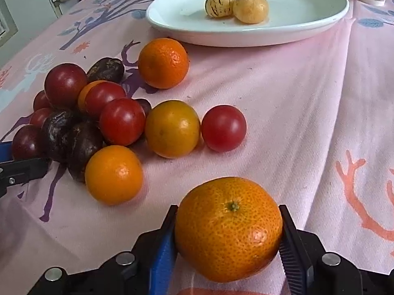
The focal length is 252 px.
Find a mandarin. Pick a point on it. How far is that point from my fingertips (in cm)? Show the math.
Where the fingertips would meet: pixel (231, 217), depth ≈ 12.9 cm
Mandarin: pixel (229, 228), depth ≈ 8.9 cm
Forward = object depth - fingertip depth = 8.9 - 12.9 = -4.0 cm
Right of the fingertips ≈ -0.1 cm
Down from the fingertips ≈ -0.7 cm
Total distance = √(forward² + right² + down²) = √((-4.0)² + (-0.1)² + (-0.7)²) = 4.1 cm
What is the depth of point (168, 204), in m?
0.145
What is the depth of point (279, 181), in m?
0.145
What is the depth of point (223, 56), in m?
0.237
